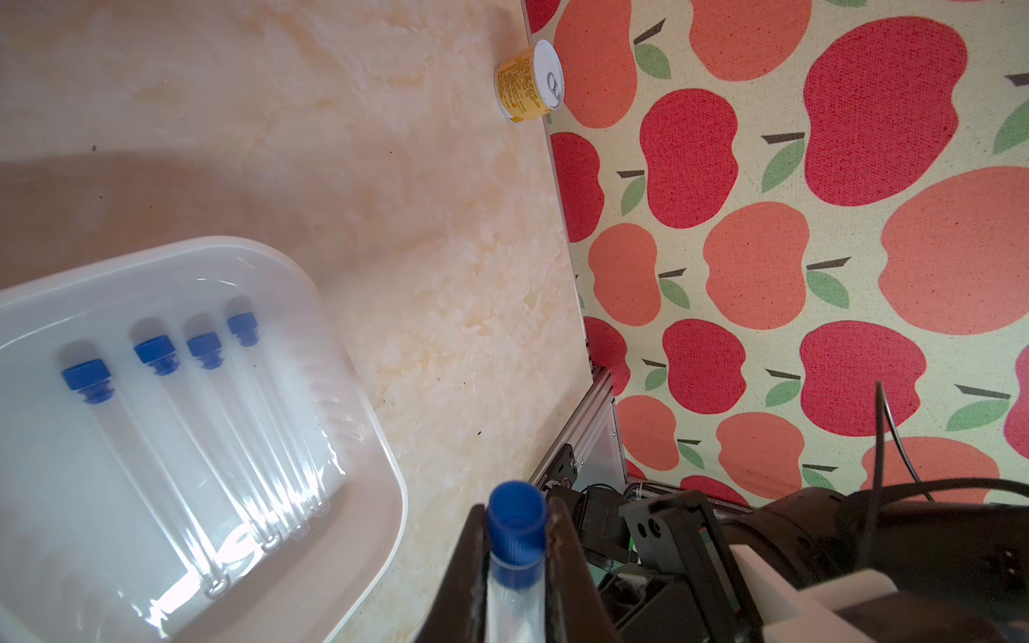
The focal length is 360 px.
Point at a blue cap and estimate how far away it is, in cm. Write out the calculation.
Pixel: (516, 512)
Opposite edges: (490, 534), (545, 534)
Size in the image = 545 - 490 = 55 px
Actual size ~ 1.3 cm
Distance = focal length * actual size / size in the image = 360 * 1.3 / 55 = 8.5 cm
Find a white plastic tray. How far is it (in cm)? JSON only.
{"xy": [94, 579], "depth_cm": 19.9}
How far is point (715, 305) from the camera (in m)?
0.608
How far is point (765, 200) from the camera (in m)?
0.515
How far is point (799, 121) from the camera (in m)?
0.464
